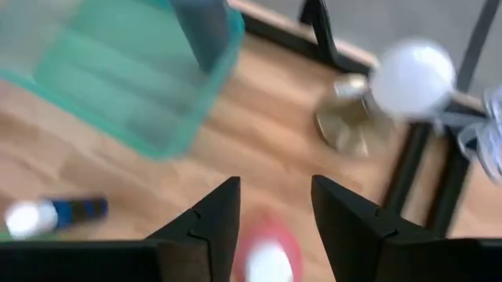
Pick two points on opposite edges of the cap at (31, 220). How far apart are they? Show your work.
Real span ≈ 2.9 cm
Opposite edges: (27, 201), (35, 235)
Apparent span = √((35 - 27)² + (235 - 201)²) = 35 px
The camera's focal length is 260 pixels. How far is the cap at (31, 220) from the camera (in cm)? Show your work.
Distance from the camera = focal length × real span / apparent span = 260 × 2.9 / 35 = 21.5 cm
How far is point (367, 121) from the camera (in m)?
0.29
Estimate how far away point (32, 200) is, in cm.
30.8
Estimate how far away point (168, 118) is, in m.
0.33
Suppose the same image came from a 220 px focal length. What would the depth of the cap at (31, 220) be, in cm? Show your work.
Distance from the camera = focal length × real span / apparent span = 220 × 2.9 / 35 = 18.2 cm
